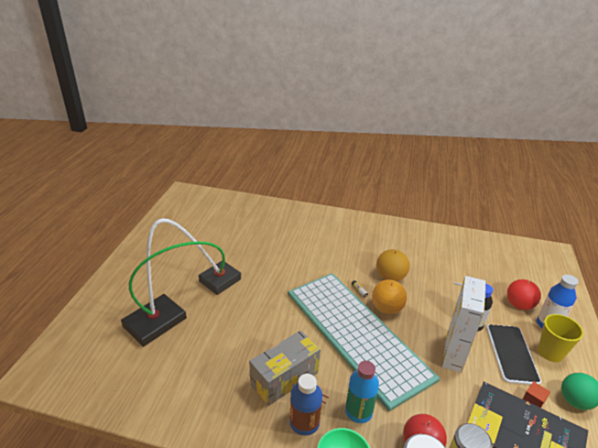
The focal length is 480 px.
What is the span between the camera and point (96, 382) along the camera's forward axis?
0.934 meters

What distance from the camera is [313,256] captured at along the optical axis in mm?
1269

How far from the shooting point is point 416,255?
1.291m

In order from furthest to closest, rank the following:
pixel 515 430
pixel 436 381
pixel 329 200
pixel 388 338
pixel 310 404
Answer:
pixel 329 200 → pixel 388 338 → pixel 436 381 → pixel 515 430 → pixel 310 404

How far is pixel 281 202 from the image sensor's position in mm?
1475

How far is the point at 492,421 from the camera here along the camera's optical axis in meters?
0.887

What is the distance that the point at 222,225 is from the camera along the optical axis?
1365 mm

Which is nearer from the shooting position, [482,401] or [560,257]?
[482,401]

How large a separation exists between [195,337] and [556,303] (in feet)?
2.531

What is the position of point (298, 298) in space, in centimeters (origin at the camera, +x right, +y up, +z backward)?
(-0.2, -17.2, -112.4)

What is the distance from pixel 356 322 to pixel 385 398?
18.7 centimetres

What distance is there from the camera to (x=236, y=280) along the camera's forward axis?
117.3cm

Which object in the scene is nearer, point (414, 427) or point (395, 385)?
point (414, 427)

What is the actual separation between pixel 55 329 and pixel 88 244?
153.3cm

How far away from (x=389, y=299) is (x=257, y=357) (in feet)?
1.087

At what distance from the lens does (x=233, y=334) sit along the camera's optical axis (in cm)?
104.5

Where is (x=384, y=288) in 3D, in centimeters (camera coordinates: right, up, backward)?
(18.9, -14.3, -108.3)
